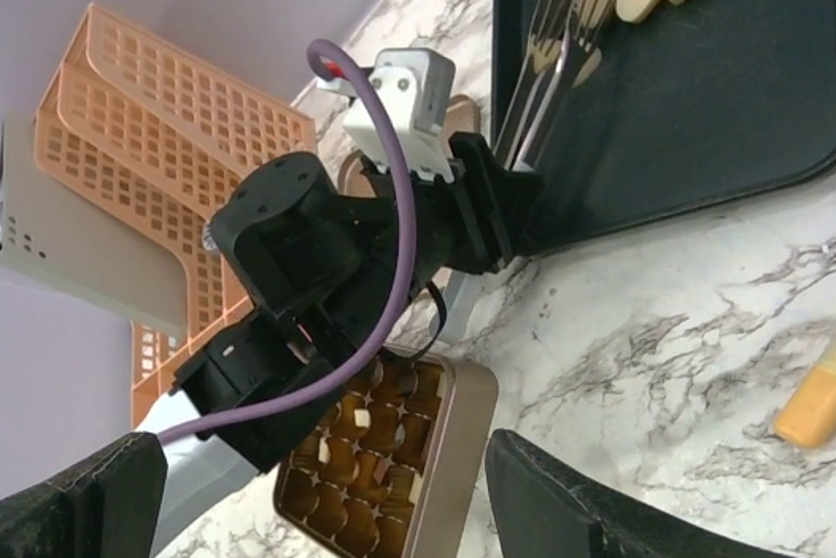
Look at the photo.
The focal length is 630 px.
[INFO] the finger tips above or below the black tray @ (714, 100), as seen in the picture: below
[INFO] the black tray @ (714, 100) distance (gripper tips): 40.2 cm
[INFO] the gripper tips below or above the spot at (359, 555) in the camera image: above
